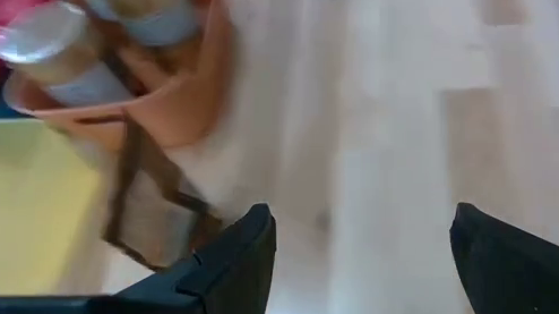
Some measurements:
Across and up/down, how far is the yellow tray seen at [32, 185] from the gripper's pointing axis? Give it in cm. 28.3 centimeters left and 8.0 centimeters down
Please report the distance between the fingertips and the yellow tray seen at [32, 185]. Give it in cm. 36.0 centimeters
